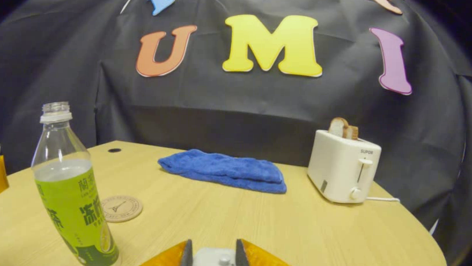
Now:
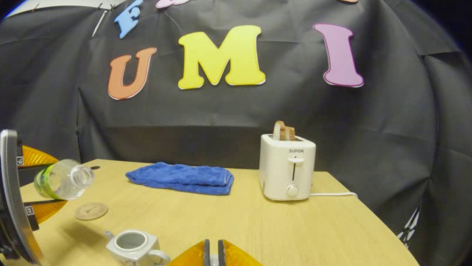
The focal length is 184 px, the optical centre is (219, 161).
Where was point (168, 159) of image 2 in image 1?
[202, 146]
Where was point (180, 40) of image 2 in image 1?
[227, 21]
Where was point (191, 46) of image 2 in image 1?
[240, 27]
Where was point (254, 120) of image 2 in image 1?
[308, 114]
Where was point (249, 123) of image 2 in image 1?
[301, 116]
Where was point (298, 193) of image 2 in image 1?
[359, 196]
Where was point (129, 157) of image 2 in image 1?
[154, 141]
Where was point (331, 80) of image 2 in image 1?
[386, 84]
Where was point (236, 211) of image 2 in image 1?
[298, 212]
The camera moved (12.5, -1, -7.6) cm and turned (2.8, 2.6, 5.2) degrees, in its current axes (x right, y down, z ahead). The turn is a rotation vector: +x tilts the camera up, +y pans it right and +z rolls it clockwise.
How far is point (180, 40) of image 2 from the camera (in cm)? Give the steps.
Same point in image 1: (227, 21)
Lens distortion: too large to triangulate
Depth by eye ≈ 64.9 cm
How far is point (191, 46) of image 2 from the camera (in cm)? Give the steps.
Same point in image 1: (240, 27)
Lens distortion: too large to triangulate
Depth by eye ≈ 64.1 cm
